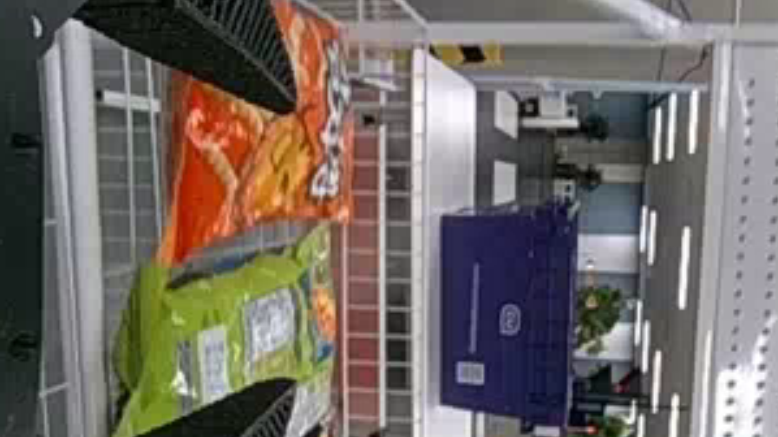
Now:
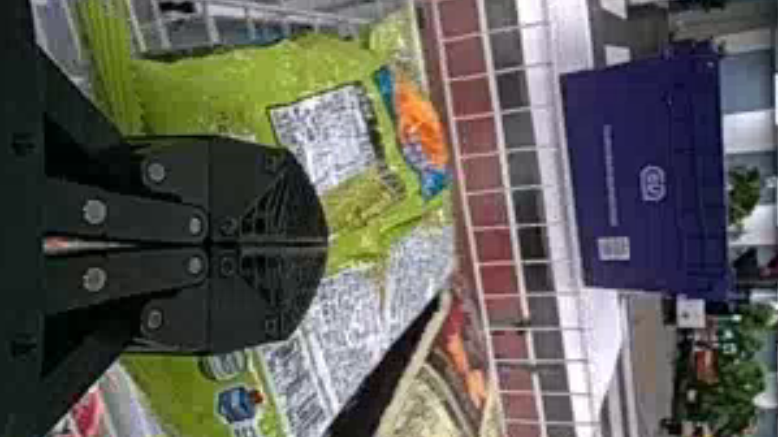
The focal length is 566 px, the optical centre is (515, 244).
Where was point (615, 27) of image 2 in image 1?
[506, 146]
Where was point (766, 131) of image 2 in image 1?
[630, 256]
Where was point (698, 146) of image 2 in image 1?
[551, 292]
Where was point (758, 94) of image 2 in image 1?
[627, 222]
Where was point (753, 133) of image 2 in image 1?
[619, 256]
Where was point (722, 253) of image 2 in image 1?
[563, 384]
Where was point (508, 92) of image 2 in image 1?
[394, 218]
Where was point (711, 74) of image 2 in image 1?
[567, 235]
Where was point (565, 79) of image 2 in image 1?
[446, 219]
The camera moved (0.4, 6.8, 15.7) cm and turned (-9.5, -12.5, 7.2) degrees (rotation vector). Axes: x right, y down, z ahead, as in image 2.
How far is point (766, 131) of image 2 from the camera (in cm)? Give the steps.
In image 1: (630, 256)
Lens distortion: small
With the camera's turn undone = (630, 256) rotated by (9.5, 12.5, -7.2) degrees = (764, 135)
Parallax in y = 135 - 131 = 4 px, too small to triangulate
Depth by eye ≈ 1068.6 cm
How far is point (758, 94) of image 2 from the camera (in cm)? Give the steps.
In image 1: (627, 222)
Lens distortion: small
With the camera's turn undone = (627, 222) rotated by (9.5, 12.5, -7.2) degrees = (757, 98)
Parallax in y = 98 - 94 = 4 px, too small to triangulate
Depth by eye ≈ 1054.4 cm
